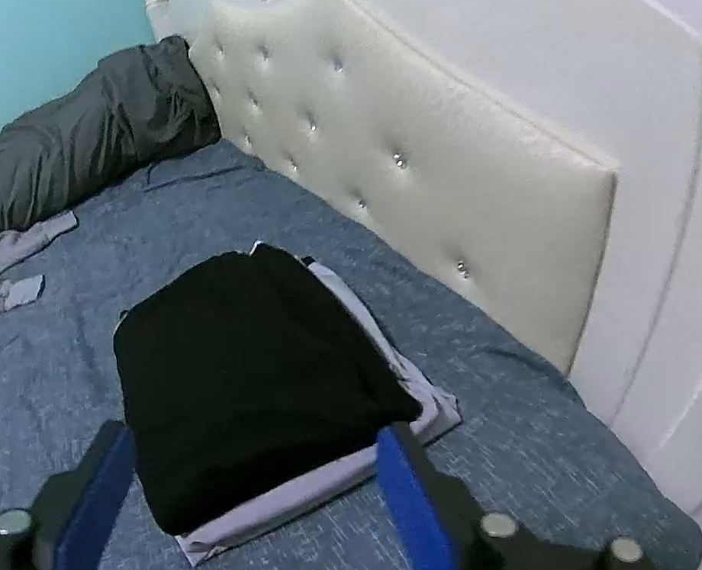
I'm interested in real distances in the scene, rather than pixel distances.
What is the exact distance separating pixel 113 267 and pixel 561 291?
0.682m

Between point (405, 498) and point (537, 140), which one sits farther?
point (537, 140)

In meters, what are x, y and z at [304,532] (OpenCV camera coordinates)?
(-0.030, 0.200, 0.342)

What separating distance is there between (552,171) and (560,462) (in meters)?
0.231

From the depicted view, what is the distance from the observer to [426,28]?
38.7cm

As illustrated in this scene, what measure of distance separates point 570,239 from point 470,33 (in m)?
0.187

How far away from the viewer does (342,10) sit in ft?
1.481

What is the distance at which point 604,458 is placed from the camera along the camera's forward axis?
33.9cm

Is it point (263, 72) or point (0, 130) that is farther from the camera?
point (0, 130)

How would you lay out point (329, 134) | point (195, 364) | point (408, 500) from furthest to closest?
1. point (329, 134)
2. point (195, 364)
3. point (408, 500)

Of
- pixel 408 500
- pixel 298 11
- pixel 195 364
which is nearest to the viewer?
pixel 408 500

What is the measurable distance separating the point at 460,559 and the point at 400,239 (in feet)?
1.733

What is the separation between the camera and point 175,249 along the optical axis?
72.3cm

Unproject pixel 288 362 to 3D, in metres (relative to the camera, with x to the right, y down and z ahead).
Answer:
(-0.051, 0.064, 0.385)

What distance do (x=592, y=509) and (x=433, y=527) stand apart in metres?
0.316

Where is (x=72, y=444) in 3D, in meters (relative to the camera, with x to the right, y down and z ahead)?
(-0.321, 0.188, 0.456)

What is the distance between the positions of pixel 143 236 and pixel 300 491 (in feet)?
1.979

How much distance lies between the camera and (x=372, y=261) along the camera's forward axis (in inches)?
23.05

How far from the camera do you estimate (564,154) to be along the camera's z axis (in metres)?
0.326

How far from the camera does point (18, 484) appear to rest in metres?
0.411

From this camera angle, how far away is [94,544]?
0.073 m

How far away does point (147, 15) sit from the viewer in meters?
1.071

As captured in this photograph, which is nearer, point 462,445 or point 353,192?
point 462,445
